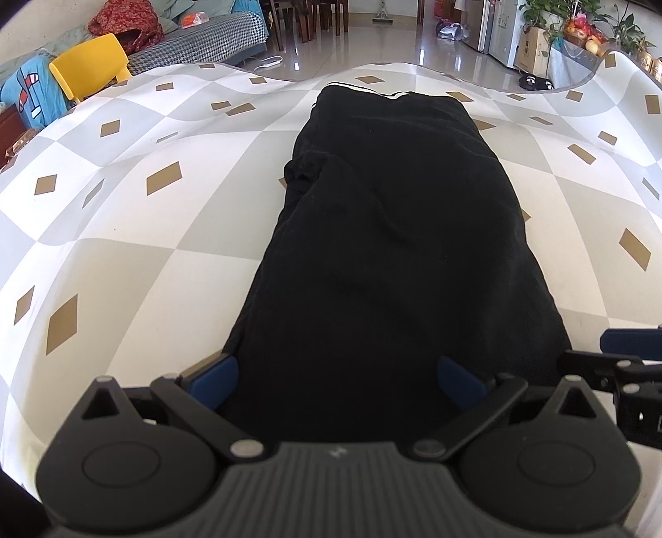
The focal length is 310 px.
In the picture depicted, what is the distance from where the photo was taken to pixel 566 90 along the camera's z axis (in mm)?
515

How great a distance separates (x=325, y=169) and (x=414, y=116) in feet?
0.451

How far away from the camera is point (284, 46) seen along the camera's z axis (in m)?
1.827

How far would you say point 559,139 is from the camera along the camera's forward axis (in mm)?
338

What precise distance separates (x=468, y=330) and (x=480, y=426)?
0.093 m

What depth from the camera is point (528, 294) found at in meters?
0.164

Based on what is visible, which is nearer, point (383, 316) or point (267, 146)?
point (383, 316)

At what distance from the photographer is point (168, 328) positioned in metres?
0.180

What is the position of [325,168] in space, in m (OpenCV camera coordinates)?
(-0.009, -0.083, 0.208)

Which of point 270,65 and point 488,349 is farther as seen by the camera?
point 270,65

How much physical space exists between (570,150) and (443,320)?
38.4 cm

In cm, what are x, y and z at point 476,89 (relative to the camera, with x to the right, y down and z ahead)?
(32.7, -46.1, 56.5)

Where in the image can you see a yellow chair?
[89,62]

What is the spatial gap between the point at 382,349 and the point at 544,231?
19.1 centimetres

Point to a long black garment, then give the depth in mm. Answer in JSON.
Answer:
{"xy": [393, 248], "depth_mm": 185}

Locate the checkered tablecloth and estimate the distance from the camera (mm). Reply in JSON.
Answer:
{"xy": [123, 257], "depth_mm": 223}

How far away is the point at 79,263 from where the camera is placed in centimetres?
22.4

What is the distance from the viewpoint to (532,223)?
23.0cm

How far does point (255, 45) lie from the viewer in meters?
1.508

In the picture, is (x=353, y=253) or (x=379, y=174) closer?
(x=353, y=253)
